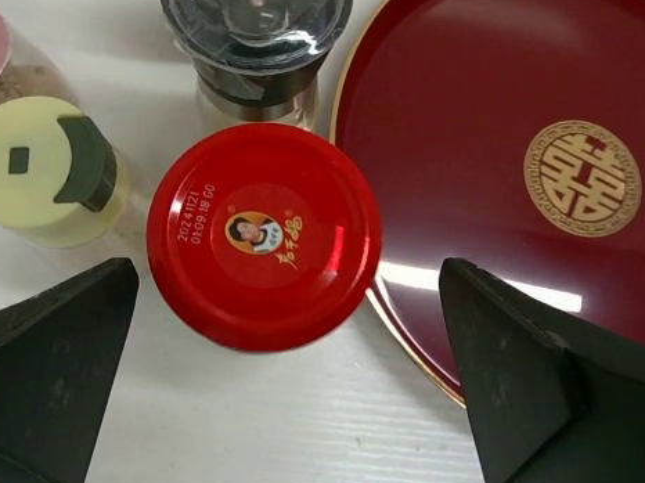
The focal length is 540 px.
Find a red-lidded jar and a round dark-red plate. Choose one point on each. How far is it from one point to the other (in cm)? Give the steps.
Red-lidded jar: pixel (265, 223), depth ≈ 15.1 cm
Round dark-red plate: pixel (544, 119), depth ≈ 31.5 cm
Gap across the image ≈ 16.3 cm
Depth gap = 31.5 − 15.1 = 16.4 cm
Total distance = √(gap across the image² + depth gap²) = √(16.3² + 16.4²) = 23.1 cm
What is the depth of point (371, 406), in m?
0.269
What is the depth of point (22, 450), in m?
0.093
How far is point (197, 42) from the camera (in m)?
0.167
